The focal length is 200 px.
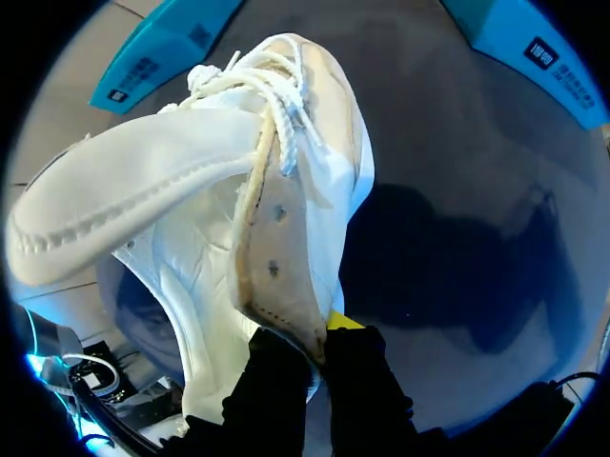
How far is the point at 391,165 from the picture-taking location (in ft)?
0.521

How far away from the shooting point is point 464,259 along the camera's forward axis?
0.148 metres

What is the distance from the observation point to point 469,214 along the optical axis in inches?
5.71

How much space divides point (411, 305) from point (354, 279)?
2.37 inches

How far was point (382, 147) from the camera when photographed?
159mm

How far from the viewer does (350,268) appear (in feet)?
0.567

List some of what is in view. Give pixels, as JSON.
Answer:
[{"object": "white shoe", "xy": [192, 210]}]

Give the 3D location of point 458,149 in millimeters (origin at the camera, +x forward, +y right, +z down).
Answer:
(142, 132, -80)

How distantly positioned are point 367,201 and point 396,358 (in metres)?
0.162

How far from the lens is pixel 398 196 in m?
0.159

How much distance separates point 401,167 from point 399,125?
0.137 ft

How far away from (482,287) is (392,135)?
0.172 meters

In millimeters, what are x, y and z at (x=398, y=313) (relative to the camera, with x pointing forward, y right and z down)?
(165, 75, 74)

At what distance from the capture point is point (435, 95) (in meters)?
0.141

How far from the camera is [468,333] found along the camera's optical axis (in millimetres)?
149
